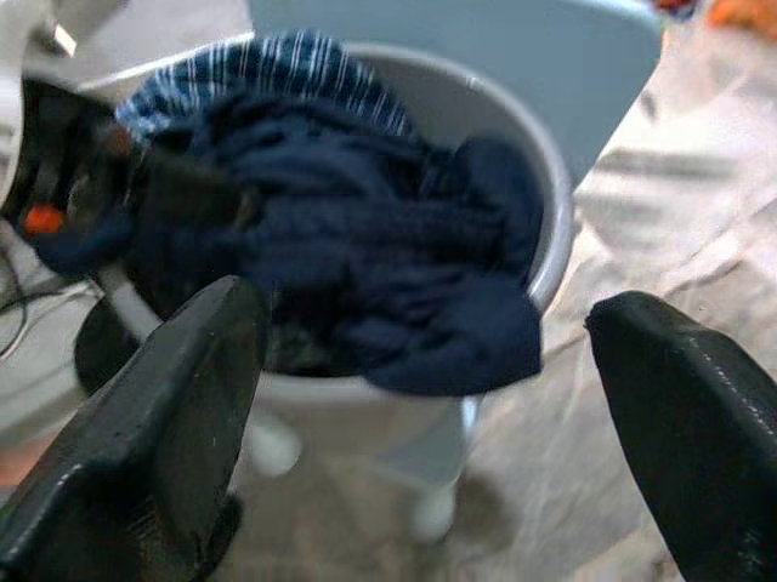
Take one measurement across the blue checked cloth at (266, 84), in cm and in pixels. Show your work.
True size ~ 20.3 cm
Edge pixels: (142, 87), (381, 82)
Size in pixels = sqrt((381 - 142)**2 + (87 - 82)**2) = 239 px
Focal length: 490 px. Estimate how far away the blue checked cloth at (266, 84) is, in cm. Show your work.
Depth = focal length * true size / size in pixels = 490 * 20.3 / 239 = 41.6 cm
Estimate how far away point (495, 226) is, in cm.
37.0
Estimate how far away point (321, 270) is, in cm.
29.4
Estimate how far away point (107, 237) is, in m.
0.297
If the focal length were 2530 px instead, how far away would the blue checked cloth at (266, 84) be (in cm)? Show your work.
Depth = focal length * true size / size in pixels = 2530 * 20.3 / 239 = 214.9 cm
